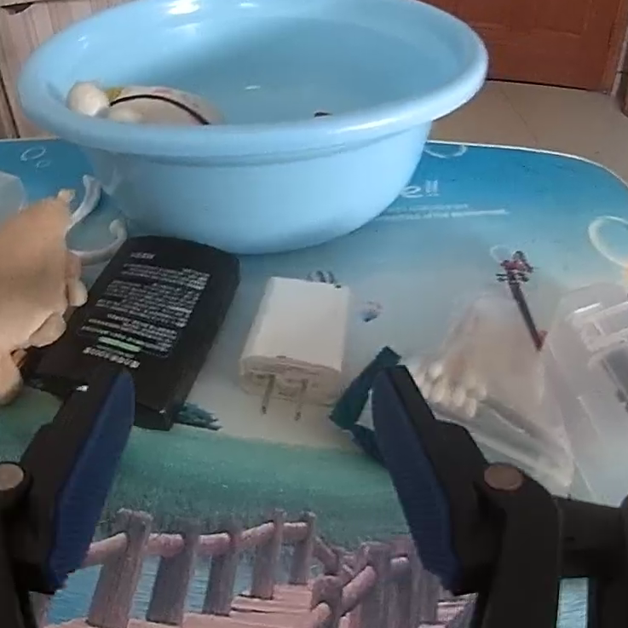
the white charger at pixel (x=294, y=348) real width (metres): 0.036
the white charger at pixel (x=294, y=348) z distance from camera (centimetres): 18.8
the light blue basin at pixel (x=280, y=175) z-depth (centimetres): 20.7
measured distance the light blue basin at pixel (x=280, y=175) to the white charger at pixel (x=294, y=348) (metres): 0.068
